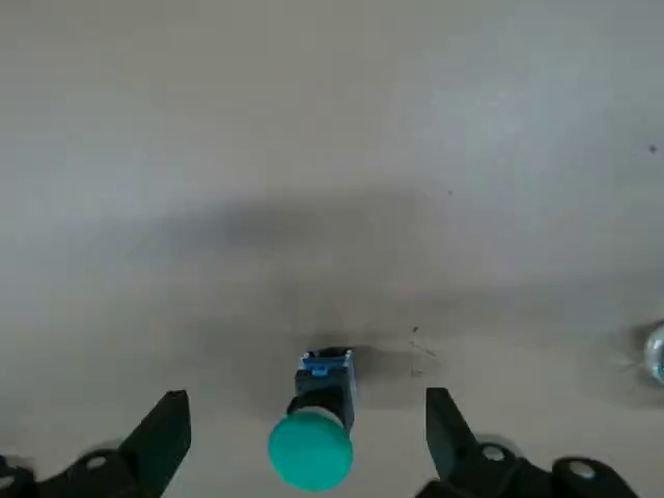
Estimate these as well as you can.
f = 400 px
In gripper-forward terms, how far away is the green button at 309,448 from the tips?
1.9 cm
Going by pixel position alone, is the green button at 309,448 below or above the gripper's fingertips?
below
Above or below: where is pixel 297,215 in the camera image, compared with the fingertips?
above
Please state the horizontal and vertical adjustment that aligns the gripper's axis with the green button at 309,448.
0.2 cm to the left and 3.6 cm down
